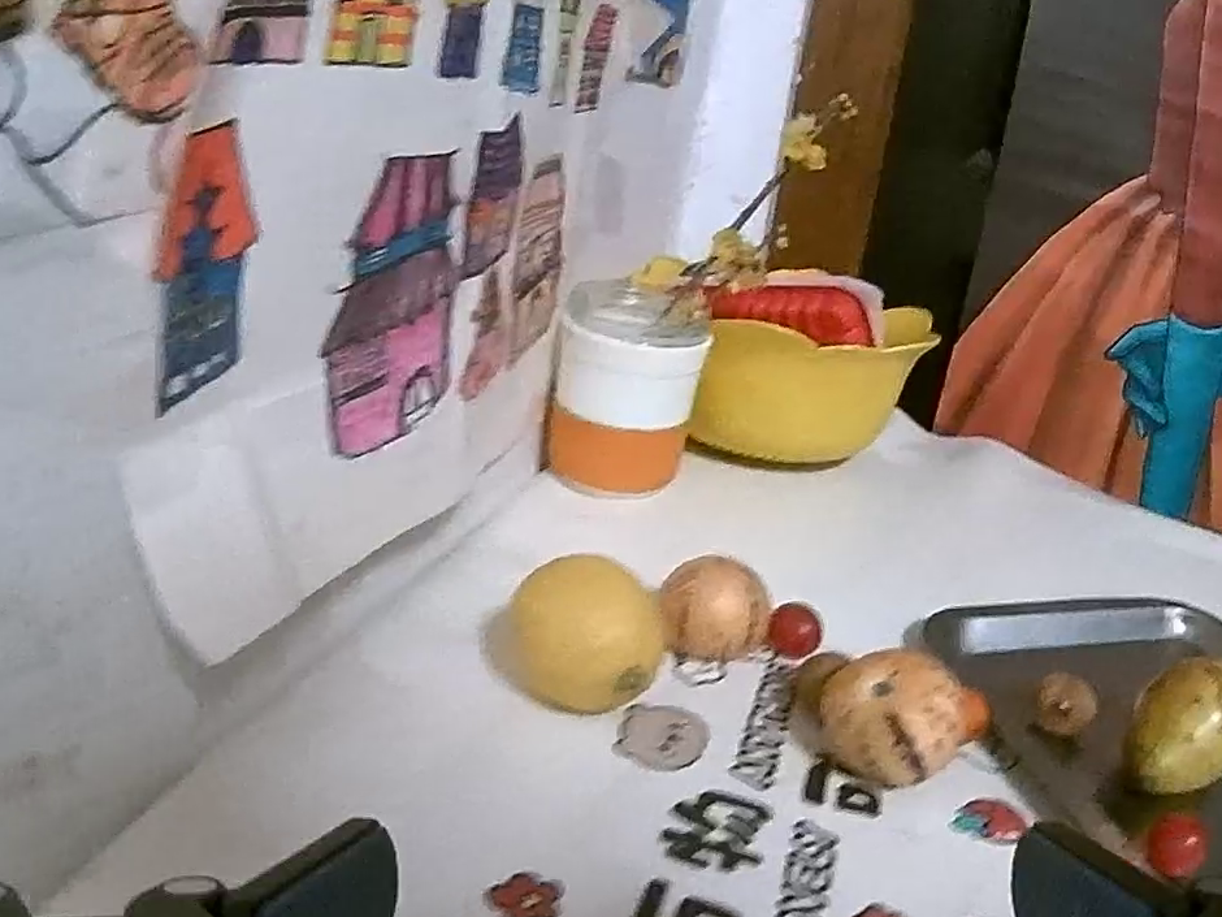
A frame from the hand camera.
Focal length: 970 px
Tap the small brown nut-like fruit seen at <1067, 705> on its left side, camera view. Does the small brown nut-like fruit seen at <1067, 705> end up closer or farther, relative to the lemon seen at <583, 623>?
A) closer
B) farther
B
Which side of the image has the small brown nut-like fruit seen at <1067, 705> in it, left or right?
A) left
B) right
B
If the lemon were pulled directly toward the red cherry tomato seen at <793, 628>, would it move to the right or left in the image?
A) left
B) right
B
